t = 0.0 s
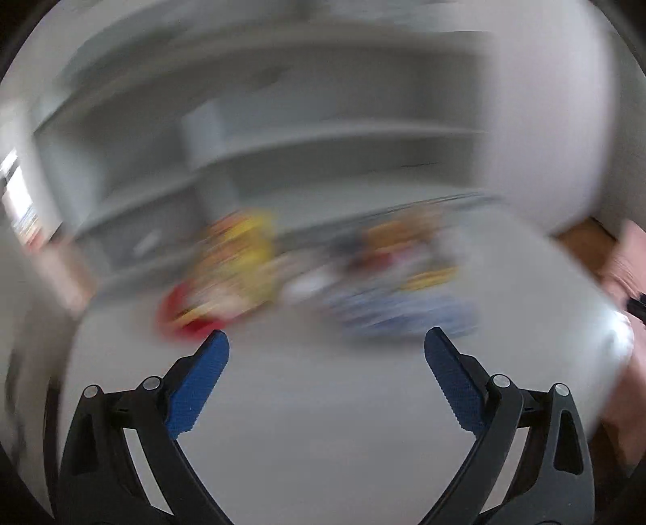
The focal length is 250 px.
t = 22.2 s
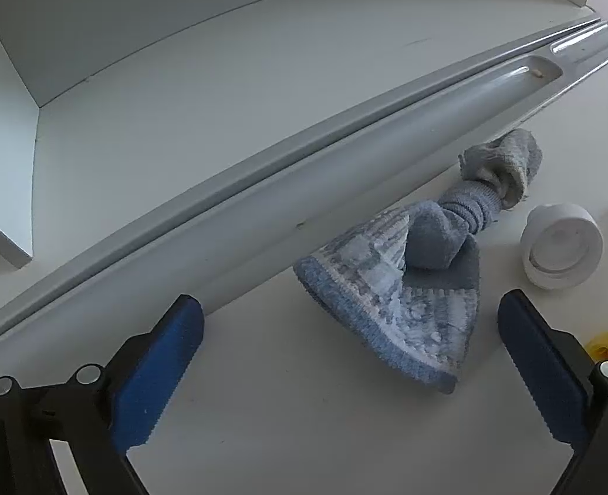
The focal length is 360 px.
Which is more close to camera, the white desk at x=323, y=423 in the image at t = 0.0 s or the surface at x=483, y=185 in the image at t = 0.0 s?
The white desk at x=323, y=423 in the image at t = 0.0 s sits closer.
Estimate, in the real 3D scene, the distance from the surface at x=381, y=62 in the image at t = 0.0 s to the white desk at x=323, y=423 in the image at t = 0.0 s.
It's about 21.8 inches.
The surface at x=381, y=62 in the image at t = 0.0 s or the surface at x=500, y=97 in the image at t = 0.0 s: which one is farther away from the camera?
That's the surface at x=500, y=97 in the image at t = 0.0 s.
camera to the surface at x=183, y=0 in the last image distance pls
It's 8.2 inches away.
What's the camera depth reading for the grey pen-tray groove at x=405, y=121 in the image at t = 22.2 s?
The depth is 6.2 inches.
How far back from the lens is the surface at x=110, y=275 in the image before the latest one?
It's about 12.0 inches away.
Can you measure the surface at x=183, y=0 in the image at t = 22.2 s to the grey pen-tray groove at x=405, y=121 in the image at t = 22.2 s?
I get 7.4 inches.
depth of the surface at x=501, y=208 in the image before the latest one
The surface at x=501, y=208 in the image before the latest one sits about 14.7 inches away.
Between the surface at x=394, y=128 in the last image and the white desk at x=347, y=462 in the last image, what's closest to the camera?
The white desk at x=347, y=462 in the last image sits closer.
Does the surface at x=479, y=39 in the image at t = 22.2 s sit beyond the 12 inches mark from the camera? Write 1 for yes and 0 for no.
0
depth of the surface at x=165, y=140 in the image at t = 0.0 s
13.0 inches or so.
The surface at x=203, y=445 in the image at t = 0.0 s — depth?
I'd say 5.5 inches.
